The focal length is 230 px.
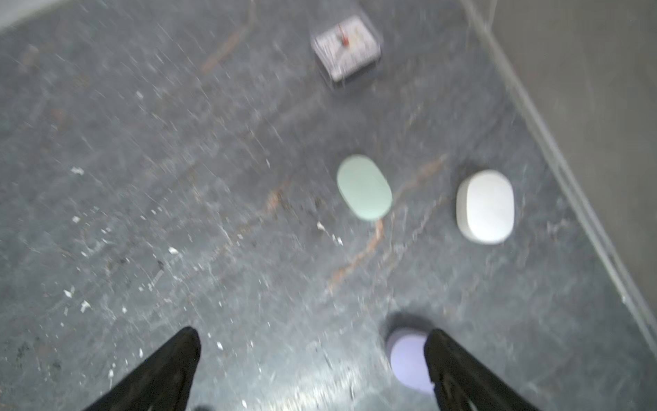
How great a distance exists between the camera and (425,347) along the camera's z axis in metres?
0.097

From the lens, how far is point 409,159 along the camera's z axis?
25.0 cm

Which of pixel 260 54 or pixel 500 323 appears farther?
pixel 260 54

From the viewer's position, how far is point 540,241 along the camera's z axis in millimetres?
240

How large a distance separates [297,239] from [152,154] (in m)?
0.191

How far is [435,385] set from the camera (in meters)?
0.089

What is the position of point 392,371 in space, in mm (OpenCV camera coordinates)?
(60, 149, 226)

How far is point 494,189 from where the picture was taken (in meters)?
0.222

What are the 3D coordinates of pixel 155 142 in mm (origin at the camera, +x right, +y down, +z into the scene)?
(-200, -68, 255)

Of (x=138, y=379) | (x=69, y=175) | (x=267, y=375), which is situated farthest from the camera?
(x=69, y=175)

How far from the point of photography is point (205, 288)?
236 millimetres

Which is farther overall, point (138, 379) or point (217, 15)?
point (217, 15)

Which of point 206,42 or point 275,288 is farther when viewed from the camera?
point 206,42

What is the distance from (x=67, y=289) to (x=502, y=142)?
489mm

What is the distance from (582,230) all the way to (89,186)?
1.714 feet

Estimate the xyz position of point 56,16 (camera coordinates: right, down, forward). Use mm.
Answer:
(-349, -228, 277)

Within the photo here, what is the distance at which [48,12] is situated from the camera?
278 mm

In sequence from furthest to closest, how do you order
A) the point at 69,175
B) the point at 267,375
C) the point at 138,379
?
the point at 69,175
the point at 267,375
the point at 138,379

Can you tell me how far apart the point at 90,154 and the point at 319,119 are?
0.270 meters

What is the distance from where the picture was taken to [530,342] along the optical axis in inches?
9.01

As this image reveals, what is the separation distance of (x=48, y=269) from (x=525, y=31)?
590 millimetres

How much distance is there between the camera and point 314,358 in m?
0.228

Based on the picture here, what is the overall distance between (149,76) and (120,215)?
0.517 feet
